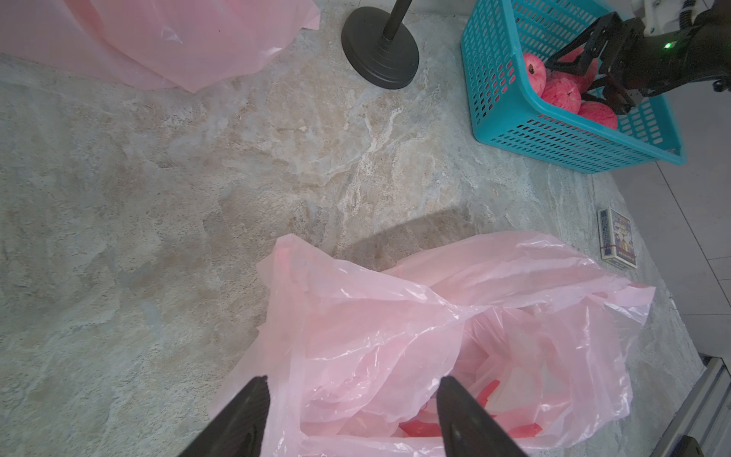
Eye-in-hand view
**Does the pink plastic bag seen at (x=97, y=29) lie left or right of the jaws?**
left

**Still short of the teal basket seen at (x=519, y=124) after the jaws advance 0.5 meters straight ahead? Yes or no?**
no

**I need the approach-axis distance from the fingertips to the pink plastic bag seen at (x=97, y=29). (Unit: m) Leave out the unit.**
0.163

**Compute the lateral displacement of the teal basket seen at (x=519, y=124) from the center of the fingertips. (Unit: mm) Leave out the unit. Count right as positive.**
208

